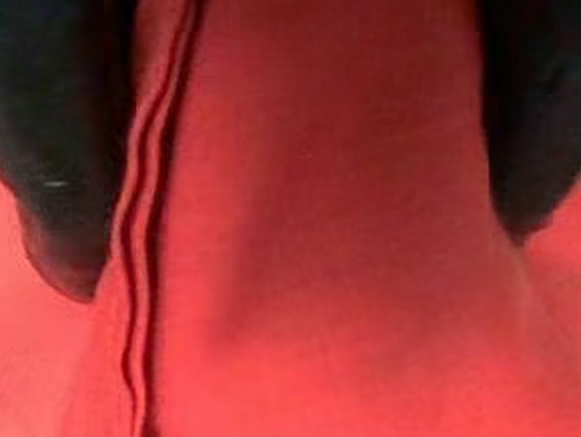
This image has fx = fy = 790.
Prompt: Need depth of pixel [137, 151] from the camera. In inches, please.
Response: 2.4 in

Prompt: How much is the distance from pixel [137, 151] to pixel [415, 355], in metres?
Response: 0.029 m

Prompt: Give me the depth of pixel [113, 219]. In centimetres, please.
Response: 6.4 cm

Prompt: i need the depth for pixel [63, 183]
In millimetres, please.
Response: 60 mm

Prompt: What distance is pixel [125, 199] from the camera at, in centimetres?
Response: 6.2 cm

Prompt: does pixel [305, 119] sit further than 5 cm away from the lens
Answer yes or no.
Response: Yes

